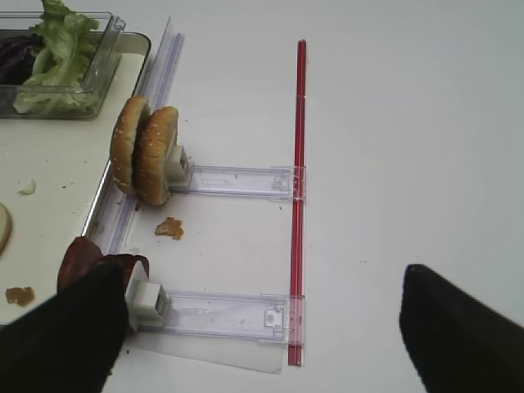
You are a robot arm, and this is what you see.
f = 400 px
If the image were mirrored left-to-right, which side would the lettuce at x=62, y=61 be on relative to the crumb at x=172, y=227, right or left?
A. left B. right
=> B. right
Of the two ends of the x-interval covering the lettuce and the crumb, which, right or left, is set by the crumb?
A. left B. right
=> B. right
